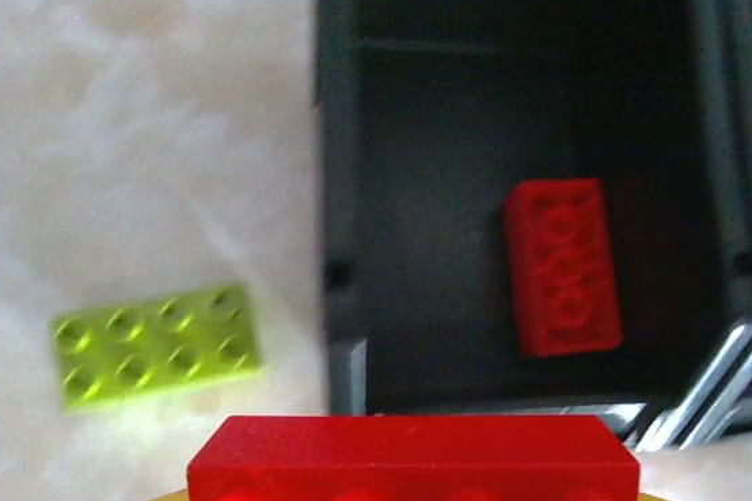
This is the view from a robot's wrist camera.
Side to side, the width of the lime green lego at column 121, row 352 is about 30 millimeters.
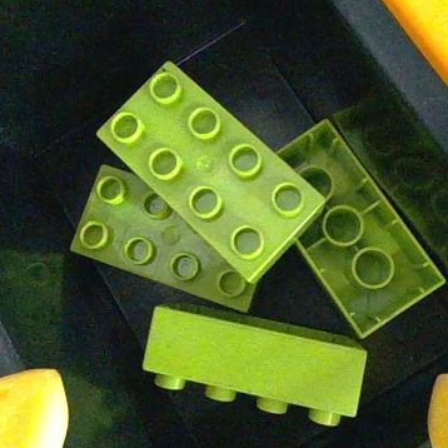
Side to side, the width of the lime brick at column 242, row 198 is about 30 millimeters.
